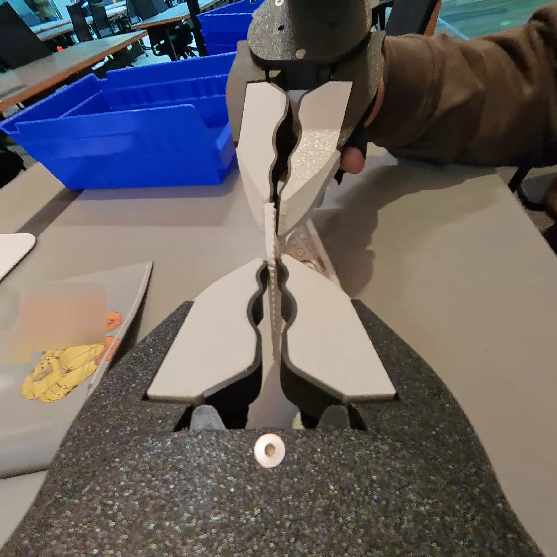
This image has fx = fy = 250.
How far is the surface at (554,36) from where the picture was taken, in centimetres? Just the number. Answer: 23.0
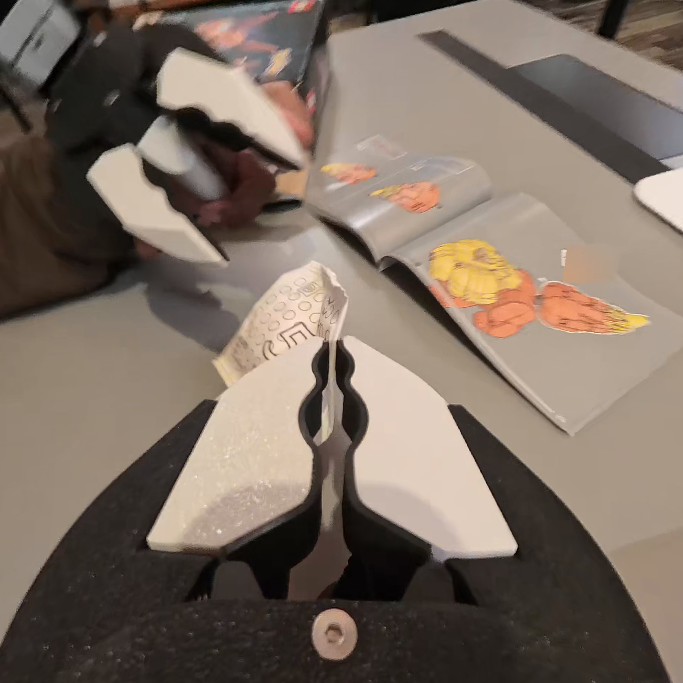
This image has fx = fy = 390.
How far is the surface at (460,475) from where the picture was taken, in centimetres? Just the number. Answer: 7.6
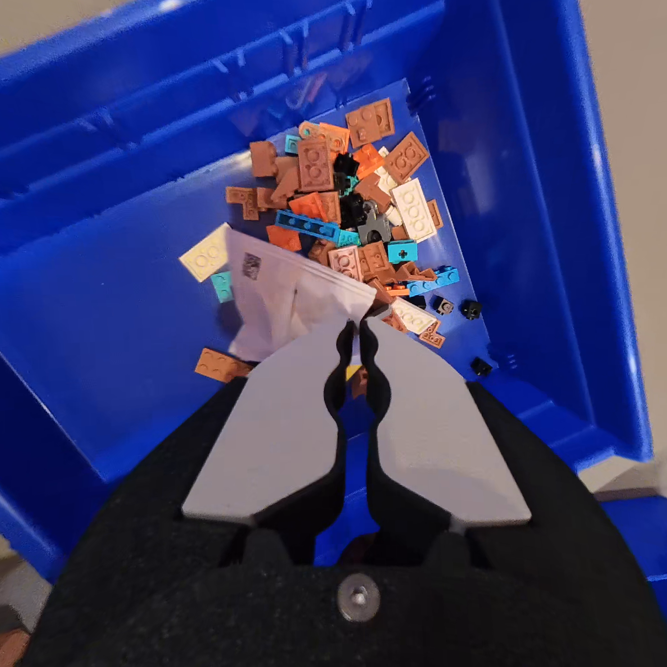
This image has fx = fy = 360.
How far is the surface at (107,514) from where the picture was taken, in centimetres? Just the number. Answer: 6.6
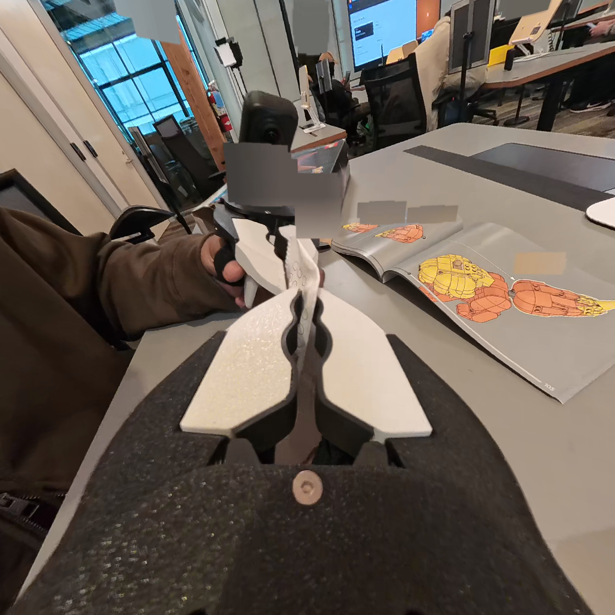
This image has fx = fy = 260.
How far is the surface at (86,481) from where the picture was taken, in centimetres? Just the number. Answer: 21.8
